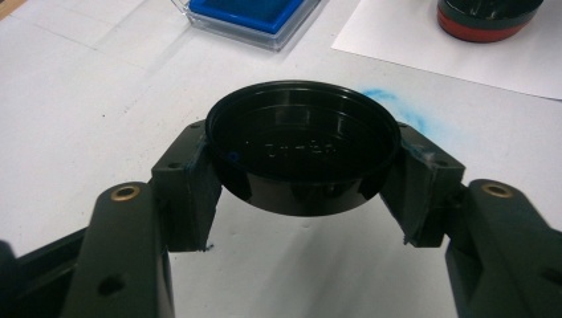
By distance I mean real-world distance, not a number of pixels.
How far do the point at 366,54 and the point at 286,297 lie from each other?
0.150 meters

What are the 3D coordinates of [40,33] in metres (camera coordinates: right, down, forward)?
(-0.230, -0.120, 0.273)

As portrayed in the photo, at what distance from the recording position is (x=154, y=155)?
0.176 m

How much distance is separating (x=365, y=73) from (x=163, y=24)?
0.176 meters

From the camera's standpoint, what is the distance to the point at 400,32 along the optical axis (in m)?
0.188

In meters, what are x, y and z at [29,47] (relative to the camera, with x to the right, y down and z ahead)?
(-0.233, -0.104, 0.265)

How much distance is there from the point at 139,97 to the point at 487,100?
21.8cm

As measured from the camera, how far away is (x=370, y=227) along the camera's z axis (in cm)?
13.3

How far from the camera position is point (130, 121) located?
0.194 meters

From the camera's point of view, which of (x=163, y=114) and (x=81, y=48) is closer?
(x=163, y=114)

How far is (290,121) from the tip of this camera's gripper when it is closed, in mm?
17

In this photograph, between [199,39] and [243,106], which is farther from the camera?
[199,39]

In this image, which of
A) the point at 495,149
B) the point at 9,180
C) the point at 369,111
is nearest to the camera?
the point at 369,111

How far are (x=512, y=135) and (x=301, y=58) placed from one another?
127mm

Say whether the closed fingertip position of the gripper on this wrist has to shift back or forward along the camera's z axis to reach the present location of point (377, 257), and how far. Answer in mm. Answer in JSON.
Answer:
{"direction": "forward", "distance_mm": 19}

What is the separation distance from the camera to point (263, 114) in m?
0.091

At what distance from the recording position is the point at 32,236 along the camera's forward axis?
0.536 feet

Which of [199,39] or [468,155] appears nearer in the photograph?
[468,155]

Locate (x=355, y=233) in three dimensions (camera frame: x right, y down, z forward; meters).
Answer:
(0.035, 0.035, 0.133)

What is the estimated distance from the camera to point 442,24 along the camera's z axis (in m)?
0.180

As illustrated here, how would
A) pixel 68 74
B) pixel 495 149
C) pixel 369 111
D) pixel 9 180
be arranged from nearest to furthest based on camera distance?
pixel 369 111 < pixel 495 149 < pixel 9 180 < pixel 68 74

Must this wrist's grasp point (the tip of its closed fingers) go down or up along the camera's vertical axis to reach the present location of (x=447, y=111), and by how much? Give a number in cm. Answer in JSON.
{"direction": "up", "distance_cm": 2.1}

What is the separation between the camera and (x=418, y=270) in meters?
0.121

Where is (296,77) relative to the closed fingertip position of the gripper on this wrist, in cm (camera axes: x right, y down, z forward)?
(0.5, -4.8, 7.9)

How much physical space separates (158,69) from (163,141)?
6.8cm

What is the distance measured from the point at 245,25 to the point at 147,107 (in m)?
0.089

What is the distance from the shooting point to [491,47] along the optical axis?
0.170 metres
